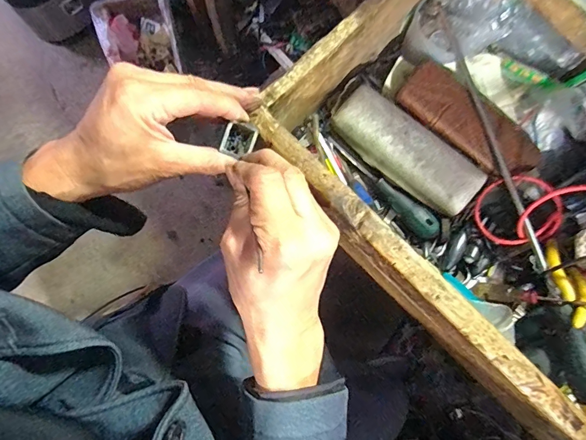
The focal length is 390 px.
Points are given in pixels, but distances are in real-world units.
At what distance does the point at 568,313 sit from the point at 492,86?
22.5cm

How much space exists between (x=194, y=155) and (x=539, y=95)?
331 millimetres

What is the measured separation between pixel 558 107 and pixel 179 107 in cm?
34.4

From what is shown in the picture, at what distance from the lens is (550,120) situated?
14.76 inches

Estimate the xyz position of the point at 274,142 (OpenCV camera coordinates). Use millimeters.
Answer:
(-15, -61, 310)

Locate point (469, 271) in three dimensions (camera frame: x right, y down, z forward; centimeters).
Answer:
(17.2, 5.0, 37.9)

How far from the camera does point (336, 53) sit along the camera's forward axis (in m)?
0.342

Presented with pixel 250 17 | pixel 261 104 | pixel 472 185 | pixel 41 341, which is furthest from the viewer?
pixel 250 17

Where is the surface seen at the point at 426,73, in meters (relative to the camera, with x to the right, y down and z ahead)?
(0.128, -0.141, 0.375)

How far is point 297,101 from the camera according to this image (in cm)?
35.8

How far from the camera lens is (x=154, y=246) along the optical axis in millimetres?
1032

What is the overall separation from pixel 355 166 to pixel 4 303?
31.1 centimetres

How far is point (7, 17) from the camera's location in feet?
3.615

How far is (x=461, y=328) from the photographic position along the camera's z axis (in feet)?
0.915

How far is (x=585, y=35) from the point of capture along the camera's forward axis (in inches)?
9.48

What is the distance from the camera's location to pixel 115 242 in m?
1.016

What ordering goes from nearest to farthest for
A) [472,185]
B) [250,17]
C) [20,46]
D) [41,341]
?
1. [41,341]
2. [472,185]
3. [250,17]
4. [20,46]

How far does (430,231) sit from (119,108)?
0.940 ft

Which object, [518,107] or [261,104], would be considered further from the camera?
[518,107]

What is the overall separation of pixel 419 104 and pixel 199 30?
2.758 ft

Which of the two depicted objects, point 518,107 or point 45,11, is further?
point 45,11

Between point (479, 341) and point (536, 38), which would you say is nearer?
point (479, 341)

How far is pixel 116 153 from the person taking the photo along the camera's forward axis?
10.44 inches
